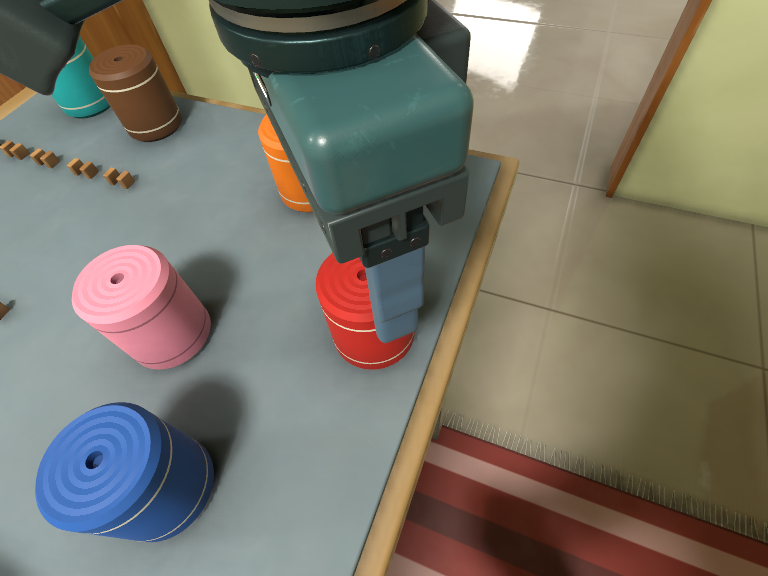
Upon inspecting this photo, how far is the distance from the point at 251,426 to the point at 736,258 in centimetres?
151.2

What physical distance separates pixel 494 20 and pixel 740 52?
4.527ft

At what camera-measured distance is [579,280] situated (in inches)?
50.18

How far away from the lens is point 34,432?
285mm

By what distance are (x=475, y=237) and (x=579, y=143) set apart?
1478 mm

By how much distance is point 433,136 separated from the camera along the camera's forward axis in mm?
115

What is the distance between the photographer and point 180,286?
0.277 metres

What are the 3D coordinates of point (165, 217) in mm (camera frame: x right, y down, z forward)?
(-193, -62, 386)

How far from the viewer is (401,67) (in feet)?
0.384

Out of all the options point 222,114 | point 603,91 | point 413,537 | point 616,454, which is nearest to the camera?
point 222,114

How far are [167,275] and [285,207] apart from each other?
0.143 meters

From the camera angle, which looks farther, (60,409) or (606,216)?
(606,216)

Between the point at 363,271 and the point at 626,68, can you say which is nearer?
the point at 363,271

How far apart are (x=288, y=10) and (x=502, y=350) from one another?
1.139m

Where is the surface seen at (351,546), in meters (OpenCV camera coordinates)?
(-0.018, 0.140, 0.237)

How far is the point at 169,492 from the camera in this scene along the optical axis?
0.701 ft

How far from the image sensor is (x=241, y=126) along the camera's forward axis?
45.3 cm

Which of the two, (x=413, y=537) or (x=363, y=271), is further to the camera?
(x=413, y=537)

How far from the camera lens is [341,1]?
0.101 metres

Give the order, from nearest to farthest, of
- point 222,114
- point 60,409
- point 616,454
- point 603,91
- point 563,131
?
point 60,409 → point 222,114 → point 616,454 → point 563,131 → point 603,91

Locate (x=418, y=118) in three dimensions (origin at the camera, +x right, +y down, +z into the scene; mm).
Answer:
(9, -42, 110)

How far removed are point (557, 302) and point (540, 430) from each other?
37.5 cm

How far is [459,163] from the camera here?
0.417 ft
